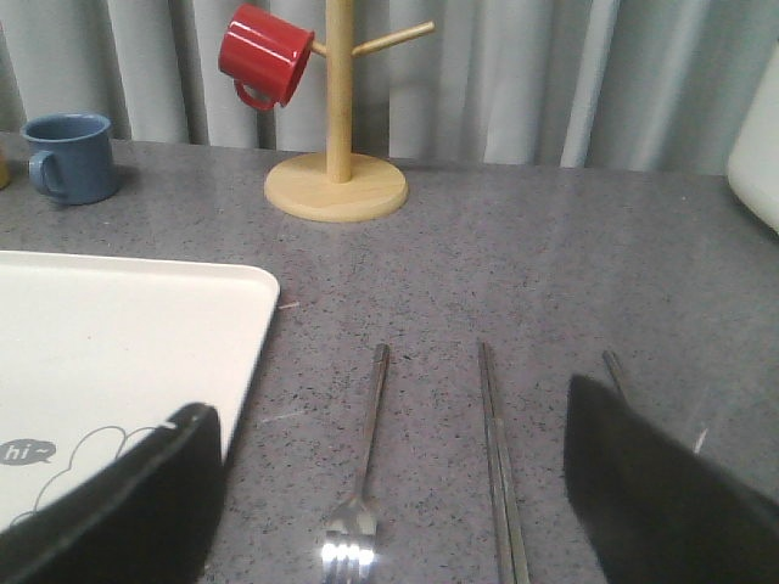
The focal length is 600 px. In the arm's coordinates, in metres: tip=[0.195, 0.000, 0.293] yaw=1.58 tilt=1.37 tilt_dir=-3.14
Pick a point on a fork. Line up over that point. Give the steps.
Fork: pixel (363, 462)
Going straight down, the gripper lands: below the image
Error right in the image ≈ -0.019 m
Error up in the image ≈ 0.148 m
Image right, in the arm's axes = (cos(yaw), sin(yaw)) = (cos(1.58), sin(1.58)) = (-0.009, 1.000)
Image up, in the arm's axes = (-sin(yaw), cos(yaw)) = (-1.000, -0.009)
Move = error right × image right + error up × image up = -0.019 × (-0.009, 1.000) + 0.148 × (-1.000, -0.009) = (-0.148, -0.020) m
New position = tip + move = (0.195, 0.000) + (-0.148, -0.020) = (0.047, -0.020) m
Length of the move = √((-0.148)² + (-0.020)²) = 0.149 m
Lined up to begin with (within 0.02 m)? 0.149 ≥ 0.02, so no
